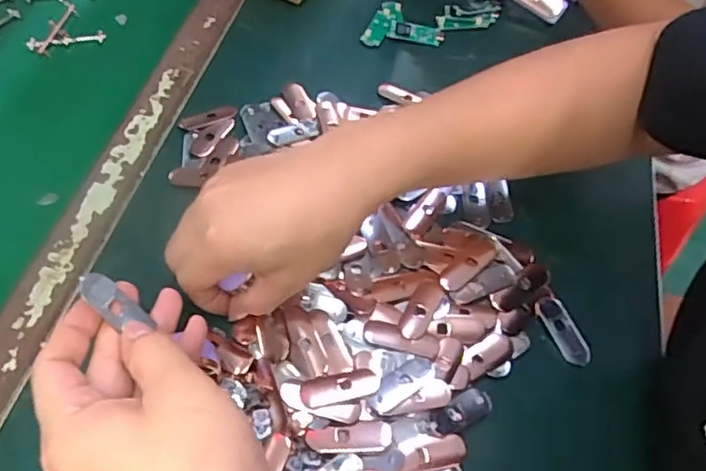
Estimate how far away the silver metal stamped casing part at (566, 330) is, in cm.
42.3
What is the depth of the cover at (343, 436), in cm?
36.7
